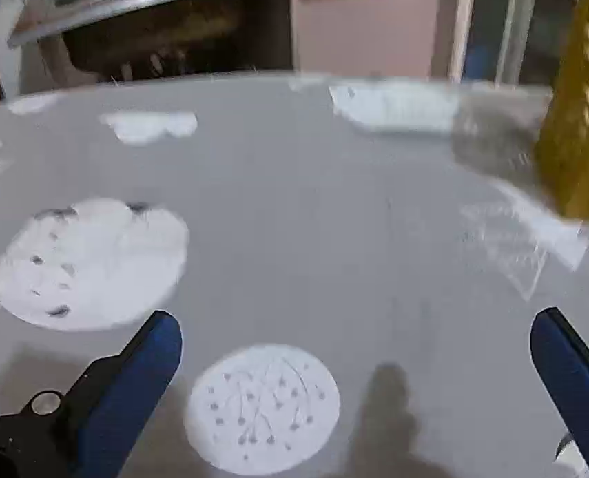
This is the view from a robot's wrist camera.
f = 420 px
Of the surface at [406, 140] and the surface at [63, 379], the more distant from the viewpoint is the surface at [406, 140].
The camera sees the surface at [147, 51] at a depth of 82.6 cm.
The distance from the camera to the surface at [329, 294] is 19.3 cm.
